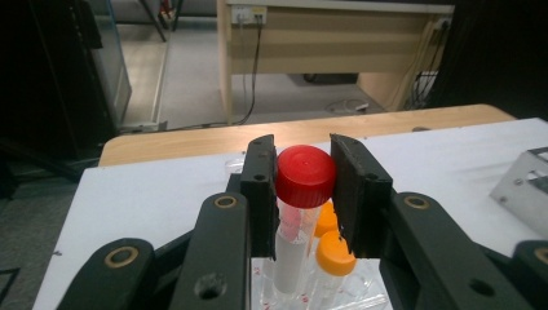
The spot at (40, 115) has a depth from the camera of 104 centimetres.
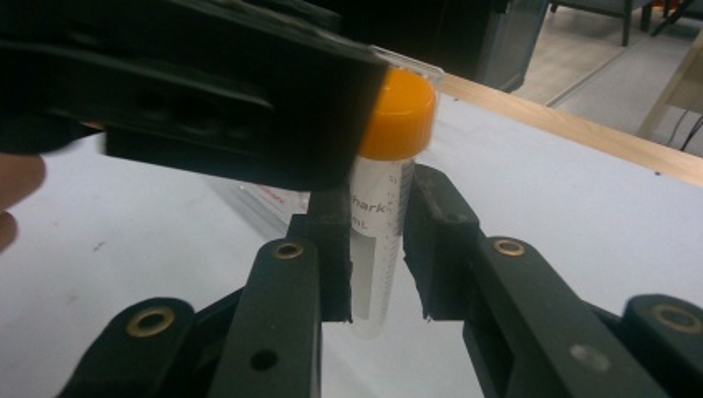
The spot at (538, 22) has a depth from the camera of 164 centimetres.
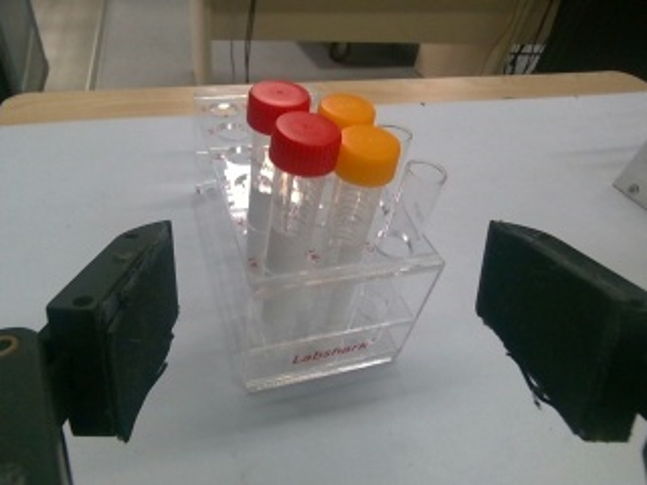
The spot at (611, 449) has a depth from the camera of 21 centimetres.
